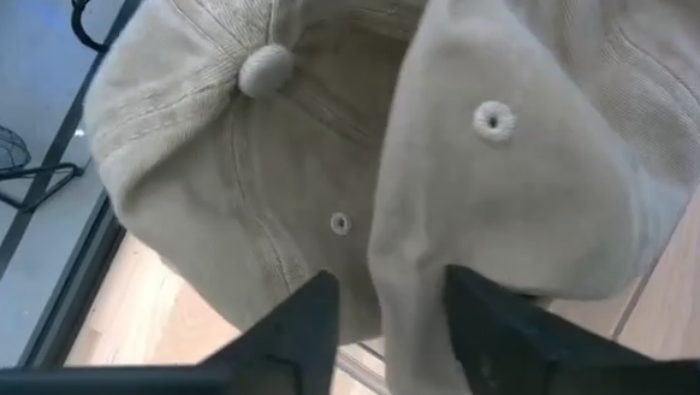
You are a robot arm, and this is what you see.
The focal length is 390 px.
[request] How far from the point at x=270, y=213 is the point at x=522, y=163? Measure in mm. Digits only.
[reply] 72
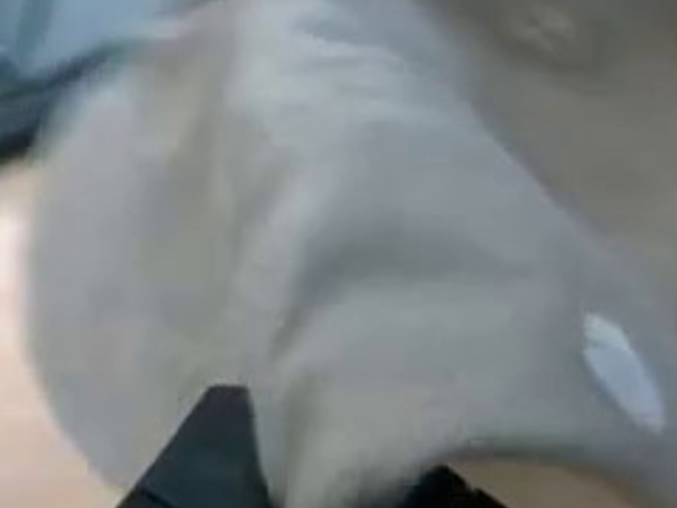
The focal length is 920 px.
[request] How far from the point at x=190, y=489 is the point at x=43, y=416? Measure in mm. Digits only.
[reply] 214
